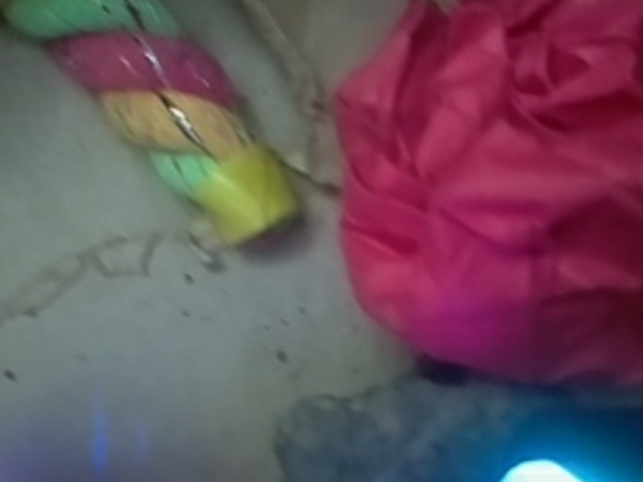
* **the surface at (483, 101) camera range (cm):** 7.6
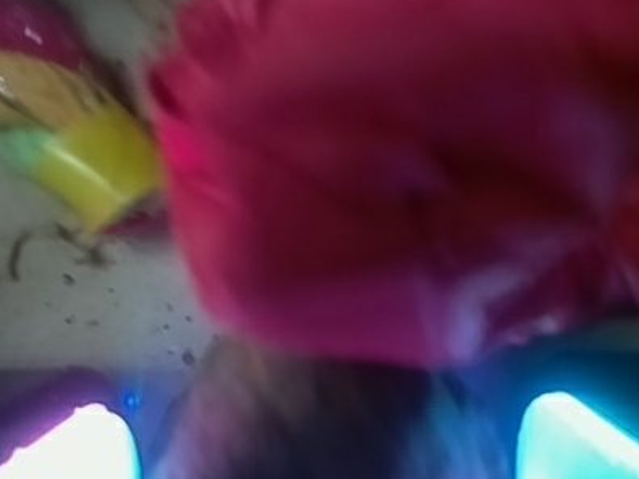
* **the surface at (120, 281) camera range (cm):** 7.0
